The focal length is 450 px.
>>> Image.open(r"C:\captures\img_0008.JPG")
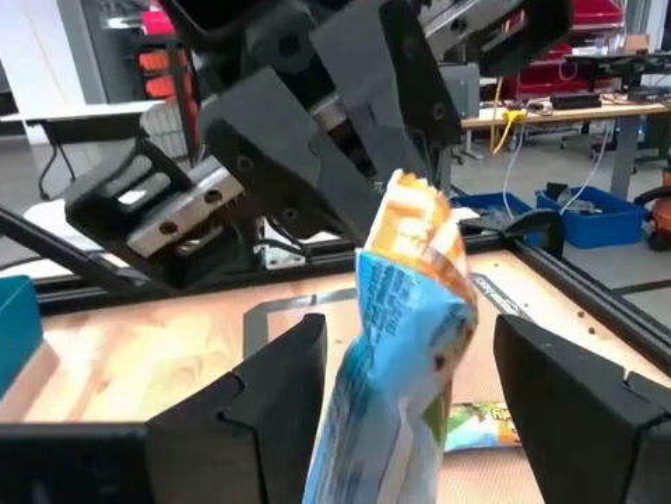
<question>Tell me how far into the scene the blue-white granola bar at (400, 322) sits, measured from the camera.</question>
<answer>81 millimeters</answer>
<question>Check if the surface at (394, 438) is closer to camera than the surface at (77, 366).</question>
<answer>yes</answer>
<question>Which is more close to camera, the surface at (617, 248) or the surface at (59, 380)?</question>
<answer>the surface at (59, 380)</answer>
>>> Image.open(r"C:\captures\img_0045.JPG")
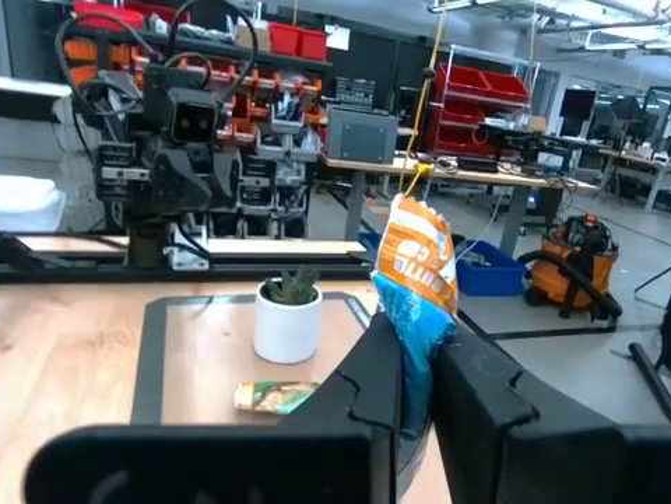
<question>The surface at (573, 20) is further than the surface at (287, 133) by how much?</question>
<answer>2755 millimeters</answer>
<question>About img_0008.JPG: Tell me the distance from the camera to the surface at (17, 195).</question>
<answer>3744 millimeters</answer>
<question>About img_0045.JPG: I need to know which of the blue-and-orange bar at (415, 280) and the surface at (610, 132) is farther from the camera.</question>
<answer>the surface at (610, 132)</answer>
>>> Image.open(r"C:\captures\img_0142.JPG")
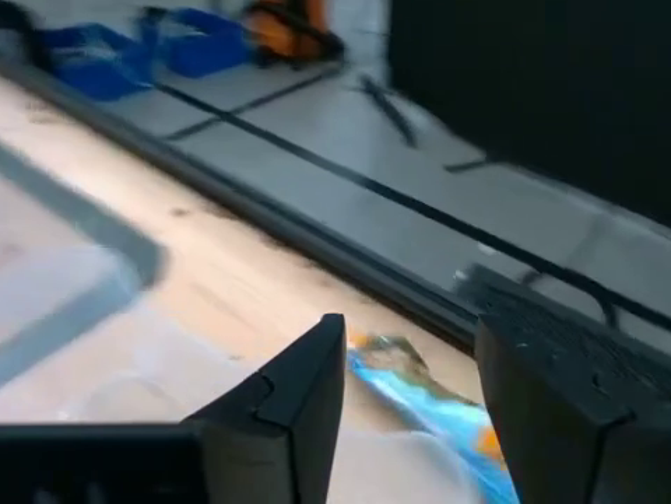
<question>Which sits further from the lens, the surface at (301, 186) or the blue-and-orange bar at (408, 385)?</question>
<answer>the surface at (301, 186)</answer>
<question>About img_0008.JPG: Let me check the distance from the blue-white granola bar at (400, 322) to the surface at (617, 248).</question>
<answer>2838 millimeters</answer>
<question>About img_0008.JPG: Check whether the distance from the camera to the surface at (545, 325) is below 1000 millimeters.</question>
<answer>yes</answer>
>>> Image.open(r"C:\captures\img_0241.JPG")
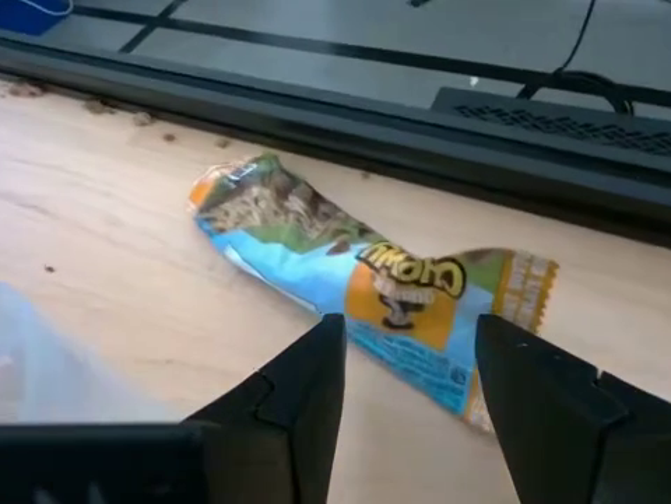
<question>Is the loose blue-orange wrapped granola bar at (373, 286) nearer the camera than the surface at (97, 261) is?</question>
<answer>yes</answer>
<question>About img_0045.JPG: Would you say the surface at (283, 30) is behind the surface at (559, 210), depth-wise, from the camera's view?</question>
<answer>no</answer>
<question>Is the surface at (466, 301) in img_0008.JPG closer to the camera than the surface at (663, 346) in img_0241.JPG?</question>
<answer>yes</answer>
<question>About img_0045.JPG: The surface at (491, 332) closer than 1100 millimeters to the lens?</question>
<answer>no</answer>
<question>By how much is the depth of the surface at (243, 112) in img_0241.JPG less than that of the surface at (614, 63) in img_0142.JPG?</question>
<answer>1313 millimeters</answer>
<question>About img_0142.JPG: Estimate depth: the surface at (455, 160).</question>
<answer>2027 millimeters</answer>
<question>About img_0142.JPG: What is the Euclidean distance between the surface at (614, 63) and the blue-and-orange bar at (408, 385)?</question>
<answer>1735 millimeters</answer>
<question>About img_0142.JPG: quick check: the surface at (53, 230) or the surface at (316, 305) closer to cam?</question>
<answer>the surface at (316, 305)</answer>
